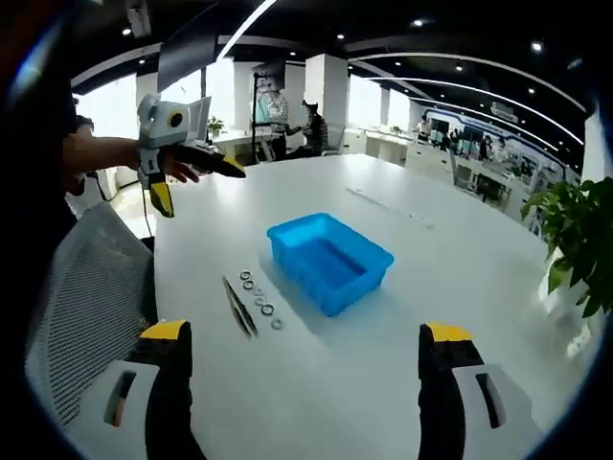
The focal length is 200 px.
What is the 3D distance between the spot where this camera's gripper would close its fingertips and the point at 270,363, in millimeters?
110

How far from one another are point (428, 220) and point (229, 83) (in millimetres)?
4396

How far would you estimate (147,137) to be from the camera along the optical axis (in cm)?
18.8

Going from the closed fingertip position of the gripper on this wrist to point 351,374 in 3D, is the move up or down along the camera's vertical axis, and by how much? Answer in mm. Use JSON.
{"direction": "down", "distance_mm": 89}

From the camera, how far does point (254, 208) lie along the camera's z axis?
49.9 cm

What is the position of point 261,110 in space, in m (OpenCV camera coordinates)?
(-0.477, -1.267, 1.760)

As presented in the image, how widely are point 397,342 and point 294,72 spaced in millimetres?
5106

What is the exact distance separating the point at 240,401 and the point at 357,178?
0.77 m

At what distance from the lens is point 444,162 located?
6.477 feet

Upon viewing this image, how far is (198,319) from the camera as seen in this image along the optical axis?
22.3cm

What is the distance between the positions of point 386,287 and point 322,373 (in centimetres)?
16.5

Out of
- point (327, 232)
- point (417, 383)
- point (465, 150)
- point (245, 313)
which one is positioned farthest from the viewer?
point (465, 150)

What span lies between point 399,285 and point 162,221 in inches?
21.99

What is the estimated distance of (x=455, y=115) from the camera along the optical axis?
408.1 centimetres

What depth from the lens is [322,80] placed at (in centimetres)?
340.8

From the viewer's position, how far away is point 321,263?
33.2 cm

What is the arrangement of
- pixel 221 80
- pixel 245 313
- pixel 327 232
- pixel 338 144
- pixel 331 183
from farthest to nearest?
pixel 221 80
pixel 338 144
pixel 331 183
pixel 327 232
pixel 245 313

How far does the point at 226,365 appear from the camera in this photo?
176 mm

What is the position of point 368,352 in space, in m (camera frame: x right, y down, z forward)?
(0.070, 0.138, 0.200)

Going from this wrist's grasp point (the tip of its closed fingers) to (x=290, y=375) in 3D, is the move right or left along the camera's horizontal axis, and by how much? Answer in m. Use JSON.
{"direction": "left", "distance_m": 0.023}

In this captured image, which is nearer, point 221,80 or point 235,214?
point 235,214

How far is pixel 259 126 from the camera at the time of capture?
2.04 meters

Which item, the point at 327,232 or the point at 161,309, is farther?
the point at 327,232

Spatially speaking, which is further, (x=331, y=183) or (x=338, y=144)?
(x=338, y=144)

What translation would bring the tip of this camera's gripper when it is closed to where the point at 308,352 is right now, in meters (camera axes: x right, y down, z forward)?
(-0.004, 0.072, 0.076)

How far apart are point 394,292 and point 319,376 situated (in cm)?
16.9

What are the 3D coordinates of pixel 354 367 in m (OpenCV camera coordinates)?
(0.051, 0.147, 0.184)
